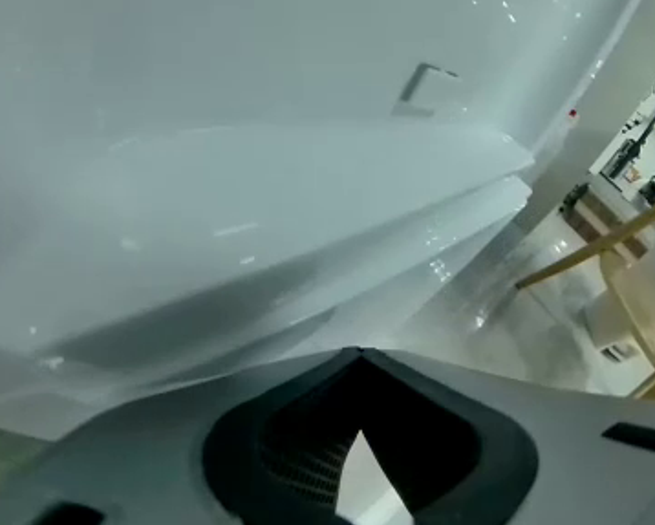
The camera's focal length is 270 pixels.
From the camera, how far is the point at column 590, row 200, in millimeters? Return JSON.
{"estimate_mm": 1341}
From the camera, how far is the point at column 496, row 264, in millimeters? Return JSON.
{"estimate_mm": 779}
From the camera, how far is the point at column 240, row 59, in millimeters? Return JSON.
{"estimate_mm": 44}
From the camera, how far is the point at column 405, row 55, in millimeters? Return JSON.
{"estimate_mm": 64}
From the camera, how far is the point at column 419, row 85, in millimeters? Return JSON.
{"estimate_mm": 78}
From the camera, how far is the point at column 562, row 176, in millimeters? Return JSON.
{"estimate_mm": 830}
